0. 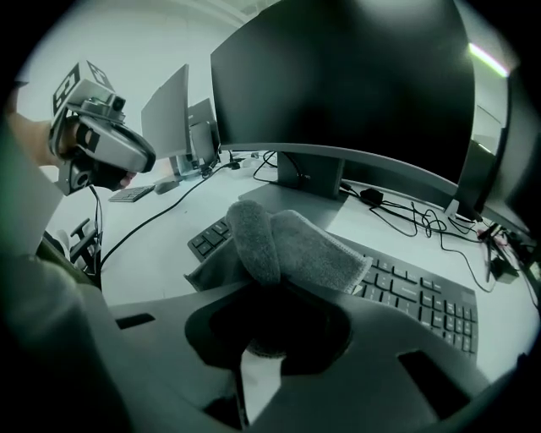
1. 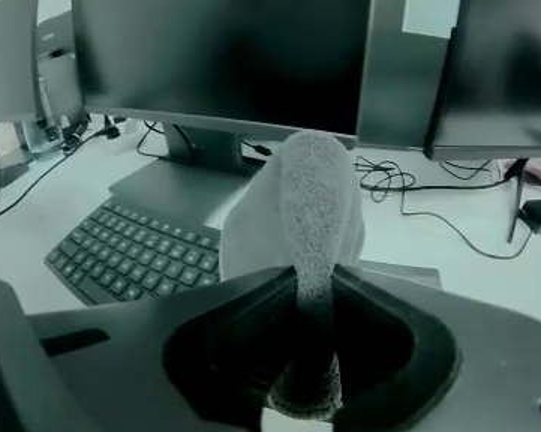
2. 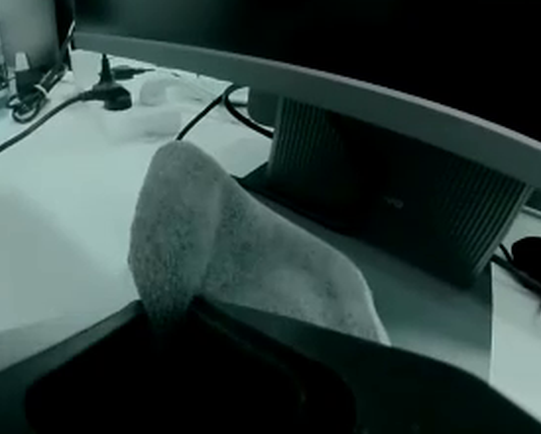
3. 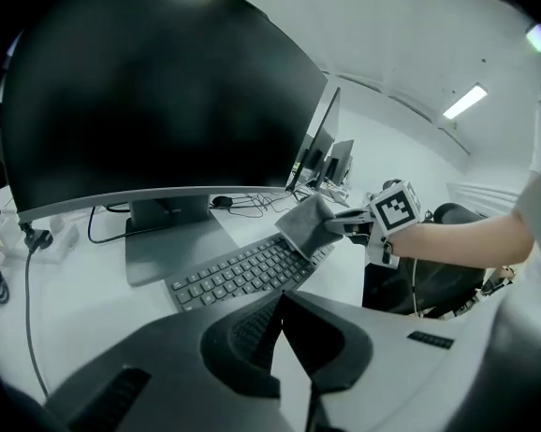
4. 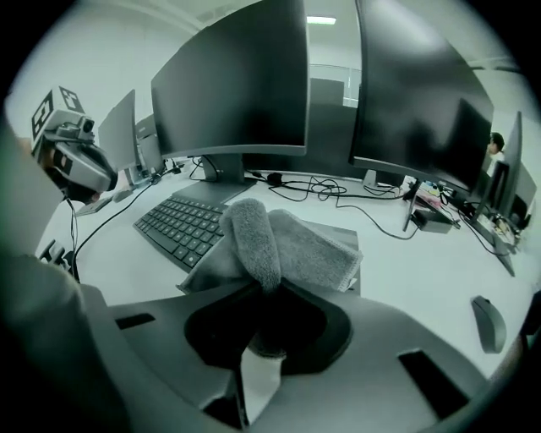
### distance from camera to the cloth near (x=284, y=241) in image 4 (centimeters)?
10.6 centimeters

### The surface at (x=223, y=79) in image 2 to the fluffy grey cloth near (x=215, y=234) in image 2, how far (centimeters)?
9.1 centimeters

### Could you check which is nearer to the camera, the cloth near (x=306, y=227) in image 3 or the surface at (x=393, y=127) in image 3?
the cloth near (x=306, y=227) in image 3

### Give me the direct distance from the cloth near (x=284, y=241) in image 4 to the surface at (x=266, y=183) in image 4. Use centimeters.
31.1 centimeters

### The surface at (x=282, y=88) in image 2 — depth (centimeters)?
14.1 centimeters

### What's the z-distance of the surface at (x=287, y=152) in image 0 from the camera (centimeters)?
29.2 centimeters

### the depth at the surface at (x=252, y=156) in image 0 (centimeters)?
78.9 centimeters

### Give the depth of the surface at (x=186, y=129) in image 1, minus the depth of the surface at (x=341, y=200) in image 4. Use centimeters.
7.0 centimeters

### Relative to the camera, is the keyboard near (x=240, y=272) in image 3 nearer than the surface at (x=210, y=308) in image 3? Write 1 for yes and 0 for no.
0

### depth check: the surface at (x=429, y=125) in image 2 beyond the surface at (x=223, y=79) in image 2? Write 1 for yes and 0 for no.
0

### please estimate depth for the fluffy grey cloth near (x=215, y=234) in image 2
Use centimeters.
11.6 centimeters

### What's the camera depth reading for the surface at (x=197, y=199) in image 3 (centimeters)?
30.5 centimeters

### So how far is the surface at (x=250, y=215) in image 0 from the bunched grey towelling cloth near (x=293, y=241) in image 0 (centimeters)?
4.1 centimeters

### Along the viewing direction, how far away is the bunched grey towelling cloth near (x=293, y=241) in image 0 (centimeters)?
10.4 centimeters

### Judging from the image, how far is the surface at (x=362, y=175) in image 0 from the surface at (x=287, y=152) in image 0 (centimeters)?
26.3 centimeters

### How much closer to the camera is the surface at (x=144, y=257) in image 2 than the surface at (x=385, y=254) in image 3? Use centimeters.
12.2 centimeters

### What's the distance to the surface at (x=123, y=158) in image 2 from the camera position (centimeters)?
26.7 centimeters

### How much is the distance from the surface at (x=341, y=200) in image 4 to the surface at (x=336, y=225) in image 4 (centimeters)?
11.5 centimeters

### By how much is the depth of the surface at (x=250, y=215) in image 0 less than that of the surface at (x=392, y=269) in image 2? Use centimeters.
10.9 centimeters

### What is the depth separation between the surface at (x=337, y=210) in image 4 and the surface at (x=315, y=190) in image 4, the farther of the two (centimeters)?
8.5 centimeters

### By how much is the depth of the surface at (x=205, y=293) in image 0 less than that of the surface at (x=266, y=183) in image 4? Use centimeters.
32.8 centimeters

